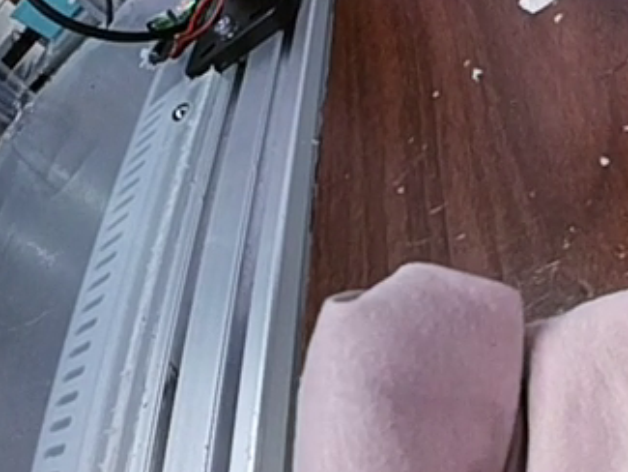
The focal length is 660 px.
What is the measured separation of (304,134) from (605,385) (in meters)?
0.156

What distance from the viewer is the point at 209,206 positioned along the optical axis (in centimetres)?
24.3

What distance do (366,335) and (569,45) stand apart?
107mm

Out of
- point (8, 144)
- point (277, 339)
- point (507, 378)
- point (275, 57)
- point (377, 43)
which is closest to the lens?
point (507, 378)

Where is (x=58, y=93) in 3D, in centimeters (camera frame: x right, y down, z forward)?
(-24.0, -13.1, 57.5)

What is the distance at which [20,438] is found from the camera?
25.4 cm

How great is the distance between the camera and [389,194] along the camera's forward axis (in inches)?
6.97

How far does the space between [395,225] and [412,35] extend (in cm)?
7.8

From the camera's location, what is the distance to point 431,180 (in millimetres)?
168

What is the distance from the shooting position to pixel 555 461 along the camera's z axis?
3.50 inches

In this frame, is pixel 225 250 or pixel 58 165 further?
pixel 58 165

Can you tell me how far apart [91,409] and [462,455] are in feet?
0.553

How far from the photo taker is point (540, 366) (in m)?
0.100

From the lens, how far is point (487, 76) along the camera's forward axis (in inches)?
6.81

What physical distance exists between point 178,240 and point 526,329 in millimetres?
161

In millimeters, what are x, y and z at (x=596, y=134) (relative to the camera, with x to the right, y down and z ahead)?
(63, -23, 136)

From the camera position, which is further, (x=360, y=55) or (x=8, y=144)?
(x=8, y=144)

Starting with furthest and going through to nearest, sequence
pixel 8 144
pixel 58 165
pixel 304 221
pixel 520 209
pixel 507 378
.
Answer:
pixel 8 144 > pixel 58 165 > pixel 304 221 > pixel 520 209 > pixel 507 378

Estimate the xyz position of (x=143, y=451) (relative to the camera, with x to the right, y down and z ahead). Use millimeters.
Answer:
(-52, 65, 188)

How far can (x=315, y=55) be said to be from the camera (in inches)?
10.08

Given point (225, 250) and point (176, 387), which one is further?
point (225, 250)

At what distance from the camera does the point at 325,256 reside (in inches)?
7.21
